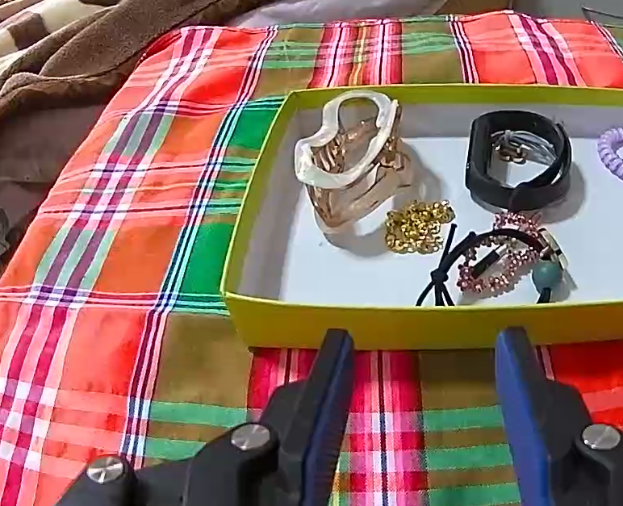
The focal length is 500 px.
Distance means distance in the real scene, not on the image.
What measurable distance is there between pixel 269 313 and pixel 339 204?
2.64 inches

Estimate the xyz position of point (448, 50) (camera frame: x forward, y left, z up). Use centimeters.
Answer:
(33.1, -9.6, 14.8)

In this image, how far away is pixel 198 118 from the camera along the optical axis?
13.12 inches

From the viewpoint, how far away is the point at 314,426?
0.09 m

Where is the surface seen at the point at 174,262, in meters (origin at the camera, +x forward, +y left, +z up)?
(0.243, 0.069, -0.006)

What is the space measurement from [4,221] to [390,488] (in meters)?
0.43

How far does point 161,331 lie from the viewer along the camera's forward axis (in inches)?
8.43

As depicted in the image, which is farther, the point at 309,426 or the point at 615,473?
the point at 309,426

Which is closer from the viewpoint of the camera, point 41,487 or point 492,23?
point 41,487

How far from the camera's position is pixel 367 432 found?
17.4 cm

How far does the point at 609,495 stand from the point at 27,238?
310 millimetres

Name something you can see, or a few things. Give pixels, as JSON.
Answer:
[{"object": "bed", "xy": [26, 46]}]

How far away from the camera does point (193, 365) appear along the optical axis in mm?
202

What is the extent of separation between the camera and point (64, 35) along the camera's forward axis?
1.753 feet

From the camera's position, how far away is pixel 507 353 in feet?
0.34

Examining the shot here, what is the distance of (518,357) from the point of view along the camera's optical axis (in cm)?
9.9

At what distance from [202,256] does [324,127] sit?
8.7 cm

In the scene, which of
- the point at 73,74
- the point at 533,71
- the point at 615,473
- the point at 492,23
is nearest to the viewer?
the point at 615,473
